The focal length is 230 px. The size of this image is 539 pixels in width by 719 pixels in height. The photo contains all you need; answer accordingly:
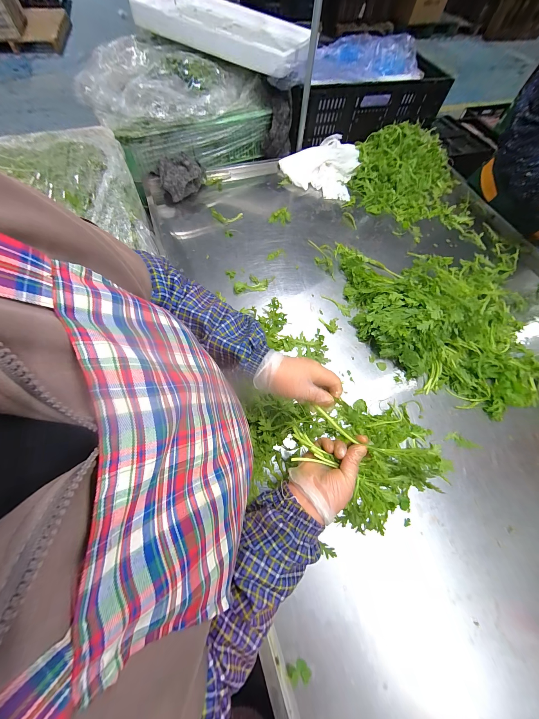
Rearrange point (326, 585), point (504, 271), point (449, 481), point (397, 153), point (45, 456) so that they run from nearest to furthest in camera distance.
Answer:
point (45, 456)
point (326, 585)
point (449, 481)
point (504, 271)
point (397, 153)

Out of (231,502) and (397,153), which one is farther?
(397,153)

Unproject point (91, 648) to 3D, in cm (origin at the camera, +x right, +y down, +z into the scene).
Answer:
(-8.3, 13.4, 10.9)

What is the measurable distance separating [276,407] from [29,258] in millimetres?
393

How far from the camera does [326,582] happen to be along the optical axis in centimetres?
37.7

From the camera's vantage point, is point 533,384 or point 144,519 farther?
point 533,384

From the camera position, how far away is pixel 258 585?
0.254 metres

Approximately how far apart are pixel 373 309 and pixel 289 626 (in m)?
0.631

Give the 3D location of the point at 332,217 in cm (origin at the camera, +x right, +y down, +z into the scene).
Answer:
(20.2, -45.3, 74.9)

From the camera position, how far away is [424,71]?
854mm

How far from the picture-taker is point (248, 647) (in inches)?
9.52

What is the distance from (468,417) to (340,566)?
1.320ft

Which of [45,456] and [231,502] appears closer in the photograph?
[45,456]

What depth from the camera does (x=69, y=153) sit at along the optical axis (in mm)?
595

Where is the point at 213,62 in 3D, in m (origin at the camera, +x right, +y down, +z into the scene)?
(-0.173, -0.921, 0.726)

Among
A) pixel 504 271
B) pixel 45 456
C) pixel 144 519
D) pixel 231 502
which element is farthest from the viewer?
pixel 504 271

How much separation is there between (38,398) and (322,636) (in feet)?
1.664

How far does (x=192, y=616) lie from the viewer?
6.21 inches

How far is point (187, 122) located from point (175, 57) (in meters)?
0.191

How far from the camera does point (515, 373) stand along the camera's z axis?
52.7cm

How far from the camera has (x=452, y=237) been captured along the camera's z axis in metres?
0.741

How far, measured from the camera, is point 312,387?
0.334m

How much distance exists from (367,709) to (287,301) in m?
0.709
